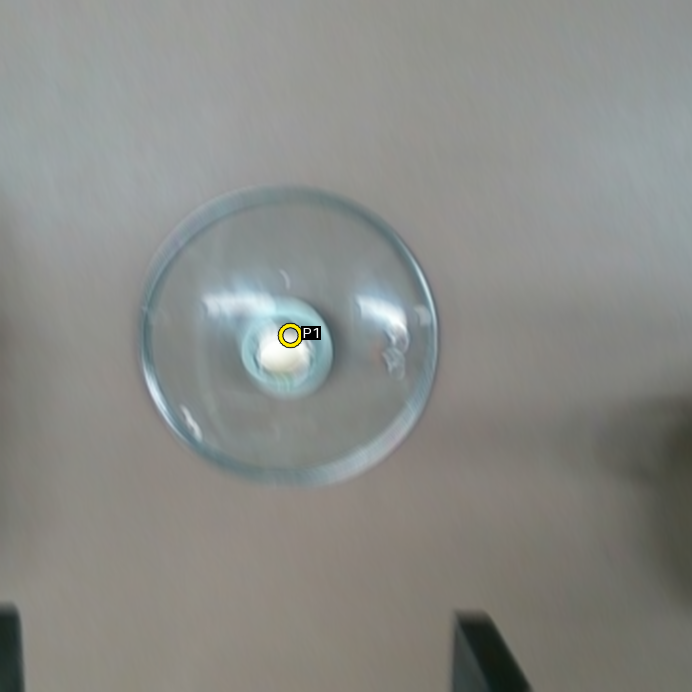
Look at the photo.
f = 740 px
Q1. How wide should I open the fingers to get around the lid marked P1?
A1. ~23.9 cm

